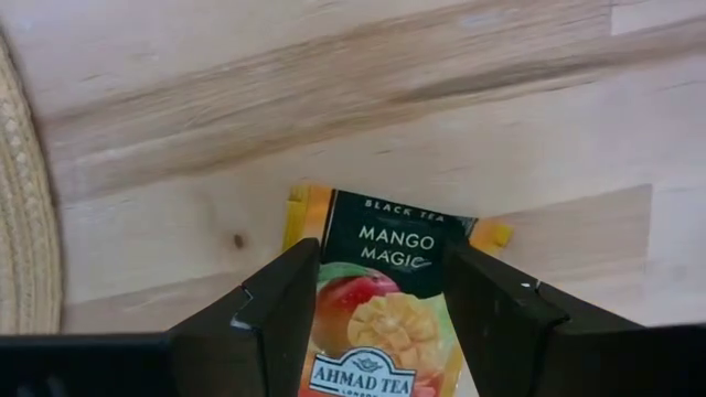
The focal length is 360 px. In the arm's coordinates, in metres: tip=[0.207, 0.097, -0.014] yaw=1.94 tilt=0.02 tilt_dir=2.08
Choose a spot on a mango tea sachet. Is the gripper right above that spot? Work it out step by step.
Mango tea sachet: at (388, 248)
Spot straight below the gripper: (385, 256)
Gap right in the image ~ 0.000 m
Gap up in the image ~ 0.005 m
Image right, in the arm's axes = (cos(yaw), sin(yaw)) = (cos(1.94), sin(1.94)) = (-0.361, 0.933)
Image up, in the arm's axes = (-sin(yaw), cos(yaw)) = (-0.933, -0.361)
Move = gap right * image right + gap up * image up = 0.000 * (-0.361, 0.933) + 0.005 * (-0.933, -0.361) = (-0.005, -0.002) m
Target = tip + move = (0.207, 0.097) + (-0.005, -0.002) = (0.202, 0.095) m
Distance to move = sqrt((-0.005)**2 + (-0.002)**2) = 0.005 m
Lined up (within 0.02 m)? 0.005 < 0.02, so yes
